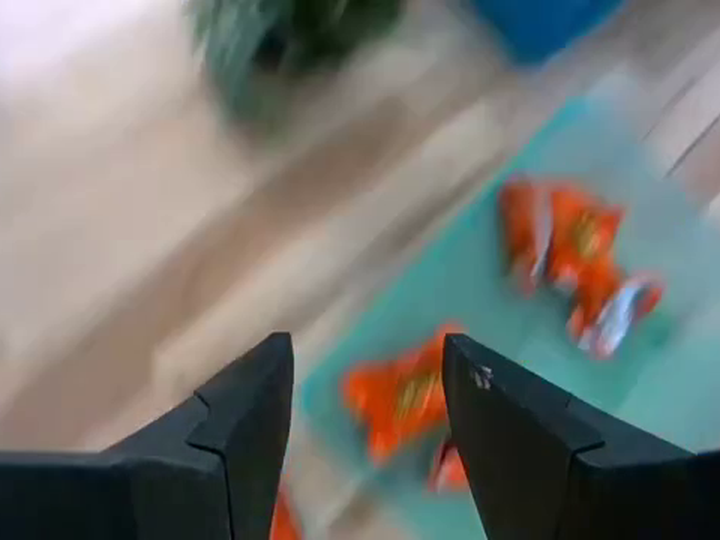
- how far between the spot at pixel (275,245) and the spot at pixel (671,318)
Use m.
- Close to 0.301 meters.
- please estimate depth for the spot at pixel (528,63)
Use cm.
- Roughly 37.2 centimeters.
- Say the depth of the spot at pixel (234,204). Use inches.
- 11.5 inches, roughly.
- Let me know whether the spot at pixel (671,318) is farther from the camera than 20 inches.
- No
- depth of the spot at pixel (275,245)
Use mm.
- That's 295 millimeters.
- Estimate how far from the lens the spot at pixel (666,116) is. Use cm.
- 42.2 centimeters.
